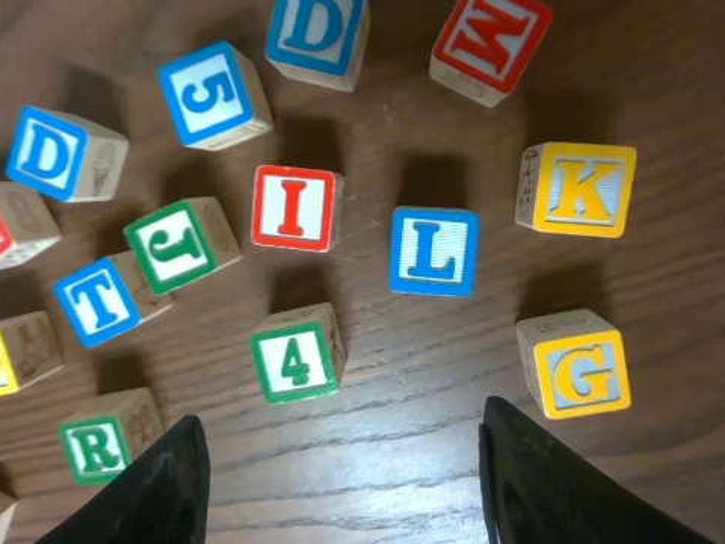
If you reflected this image in a mirror held along its side edge, would the reflection show the wooden block located at (571, 346) to the left or right of the blue-lettered block located at (434, 233)? Answer: Left
Which is horizontally closer to the image's right edge, the blue-lettered block located at (434, 233) or the red-bordered cube located at (296, 203)? Answer: The blue-lettered block
If the wooden block located at (571, 346) were pushed straight toward the red-bordered cube located at (296, 203), which way would it move from the camera's view, right or left? Answer: Left
